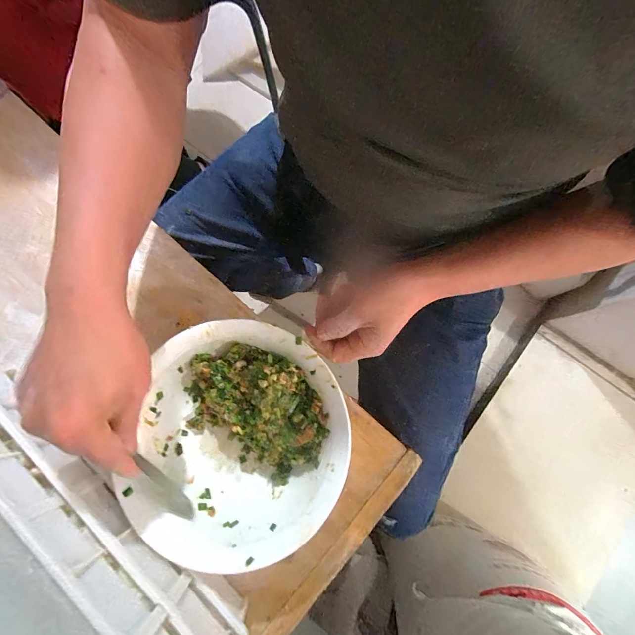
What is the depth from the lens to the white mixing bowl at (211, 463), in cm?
32.9
